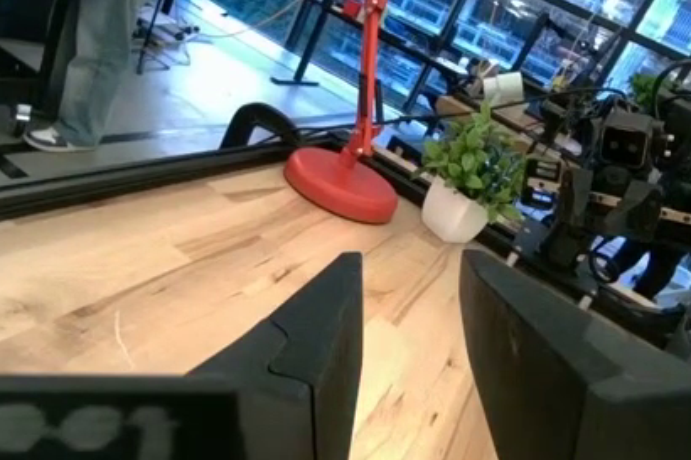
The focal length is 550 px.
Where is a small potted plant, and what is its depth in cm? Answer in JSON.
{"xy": [474, 164], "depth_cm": 64.8}
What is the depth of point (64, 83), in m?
2.18
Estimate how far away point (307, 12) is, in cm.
486.1
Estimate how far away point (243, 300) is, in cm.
40.8
